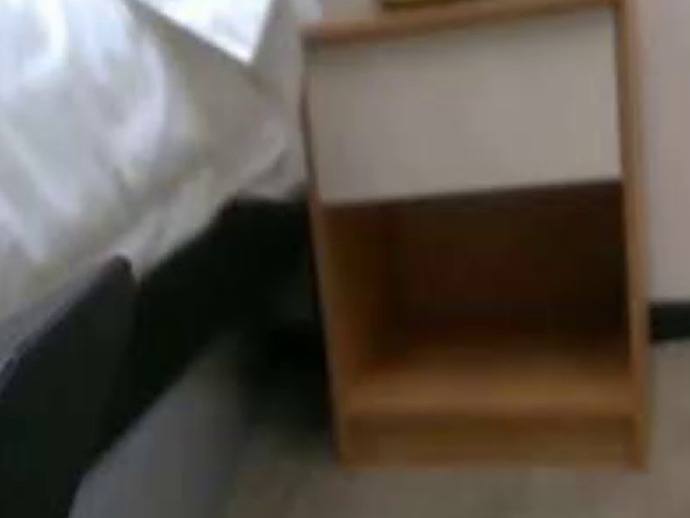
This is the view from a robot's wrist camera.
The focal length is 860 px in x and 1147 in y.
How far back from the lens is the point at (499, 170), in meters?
Depth: 0.994 m.
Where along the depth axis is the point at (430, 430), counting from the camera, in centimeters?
That's 111.4 cm.
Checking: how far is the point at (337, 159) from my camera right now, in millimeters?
The depth is 1055 mm.
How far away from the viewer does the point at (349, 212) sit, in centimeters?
Estimated at 115.2 cm.
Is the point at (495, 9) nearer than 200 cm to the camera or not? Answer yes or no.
yes
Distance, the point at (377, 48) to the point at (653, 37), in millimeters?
They're about 462 mm apart.
